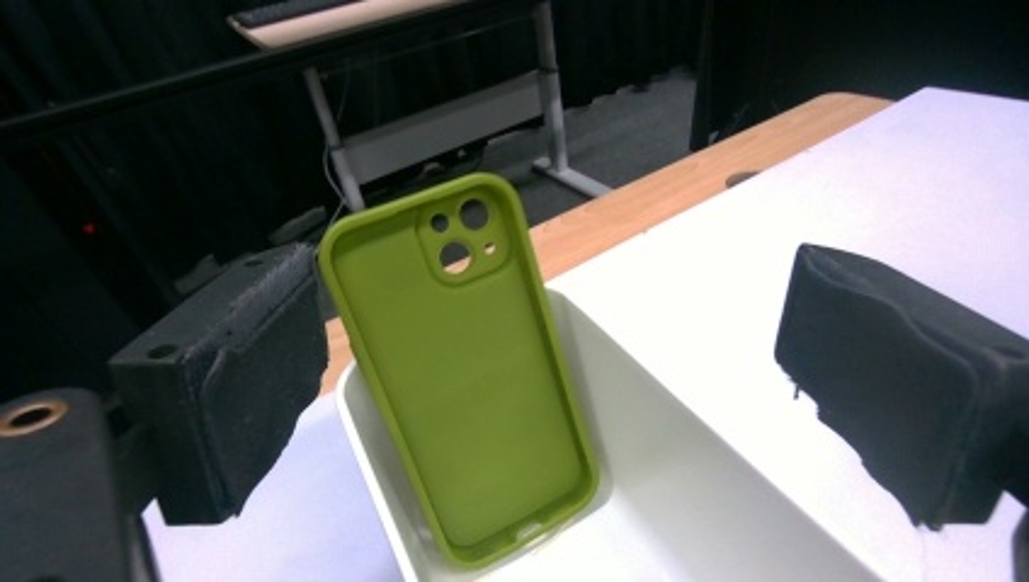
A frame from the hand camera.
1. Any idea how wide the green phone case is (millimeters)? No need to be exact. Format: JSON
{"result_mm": 74}
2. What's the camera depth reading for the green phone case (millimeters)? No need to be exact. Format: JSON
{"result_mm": 206}
